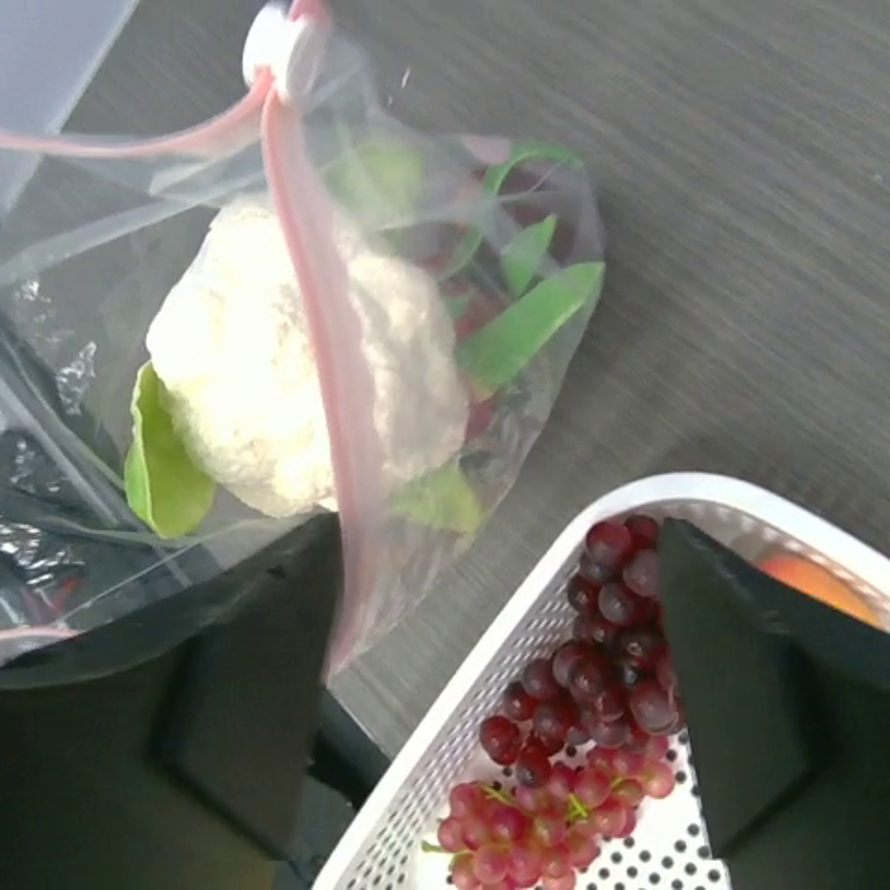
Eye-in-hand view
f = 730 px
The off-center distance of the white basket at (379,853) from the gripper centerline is 2.7 inches left.
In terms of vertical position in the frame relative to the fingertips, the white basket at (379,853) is further down.
